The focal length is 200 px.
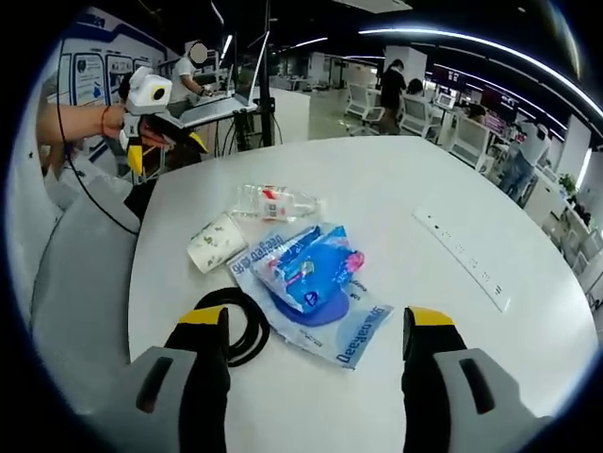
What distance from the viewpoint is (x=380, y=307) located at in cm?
22.8

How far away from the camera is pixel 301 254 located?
25.5cm

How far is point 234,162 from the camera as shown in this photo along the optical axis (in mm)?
538

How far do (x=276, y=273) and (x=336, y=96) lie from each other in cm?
539.8

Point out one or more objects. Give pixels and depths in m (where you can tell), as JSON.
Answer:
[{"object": "grey chair", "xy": [75, 275]}, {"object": "power strip", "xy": [462, 250], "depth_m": 0.313}, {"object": "bottle", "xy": [273, 202], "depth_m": 0.323}]

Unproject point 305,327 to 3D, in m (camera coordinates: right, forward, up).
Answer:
(-0.007, 0.210, -0.125)

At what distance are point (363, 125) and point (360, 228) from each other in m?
3.257

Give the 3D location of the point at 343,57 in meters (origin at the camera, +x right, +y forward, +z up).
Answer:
(0.900, 4.148, 4.586)

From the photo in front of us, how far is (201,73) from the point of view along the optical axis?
11.219 feet

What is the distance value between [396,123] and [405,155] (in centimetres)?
268.4

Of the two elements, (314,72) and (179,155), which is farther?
(314,72)

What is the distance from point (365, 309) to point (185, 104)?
271.2 centimetres

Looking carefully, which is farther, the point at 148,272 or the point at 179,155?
the point at 179,155

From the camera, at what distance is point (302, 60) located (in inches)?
163.56

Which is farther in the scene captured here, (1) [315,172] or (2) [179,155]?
(2) [179,155]

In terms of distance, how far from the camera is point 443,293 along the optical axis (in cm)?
24.8

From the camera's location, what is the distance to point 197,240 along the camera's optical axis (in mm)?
242

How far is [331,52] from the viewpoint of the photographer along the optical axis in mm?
4062
